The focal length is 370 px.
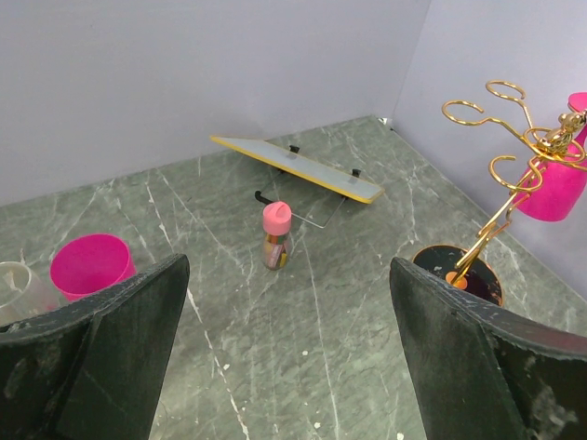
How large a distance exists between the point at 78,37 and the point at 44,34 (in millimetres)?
42

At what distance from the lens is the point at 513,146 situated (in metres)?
0.703

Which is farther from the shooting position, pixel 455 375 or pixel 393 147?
pixel 393 147

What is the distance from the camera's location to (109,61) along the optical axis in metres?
0.573

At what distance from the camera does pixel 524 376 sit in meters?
0.069

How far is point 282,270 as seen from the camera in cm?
61.2

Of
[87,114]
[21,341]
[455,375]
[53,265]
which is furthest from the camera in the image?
[87,114]

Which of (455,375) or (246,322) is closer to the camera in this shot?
(455,375)

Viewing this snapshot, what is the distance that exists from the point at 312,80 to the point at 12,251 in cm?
64.6

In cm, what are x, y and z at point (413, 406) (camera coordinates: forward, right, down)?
(48.3, 16.0, 24.9)

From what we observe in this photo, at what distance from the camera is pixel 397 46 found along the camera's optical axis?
0.816 meters

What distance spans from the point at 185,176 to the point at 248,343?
1.248 feet

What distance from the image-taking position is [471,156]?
0.795 meters

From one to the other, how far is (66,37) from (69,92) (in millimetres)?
86

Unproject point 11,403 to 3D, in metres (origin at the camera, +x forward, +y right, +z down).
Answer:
(0.061, -0.048, 0.031)

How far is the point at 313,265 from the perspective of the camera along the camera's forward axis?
62.3 cm

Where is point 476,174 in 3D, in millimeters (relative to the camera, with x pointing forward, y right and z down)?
(795, 402, -100)

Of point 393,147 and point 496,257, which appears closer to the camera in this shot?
point 496,257

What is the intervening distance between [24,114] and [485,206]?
89.0 centimetres

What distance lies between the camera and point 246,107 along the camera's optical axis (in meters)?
0.761

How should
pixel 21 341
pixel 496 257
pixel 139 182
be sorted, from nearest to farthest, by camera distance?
pixel 21 341 < pixel 496 257 < pixel 139 182

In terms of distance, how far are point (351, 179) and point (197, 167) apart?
0.319m

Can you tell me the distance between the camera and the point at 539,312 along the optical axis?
1.968ft
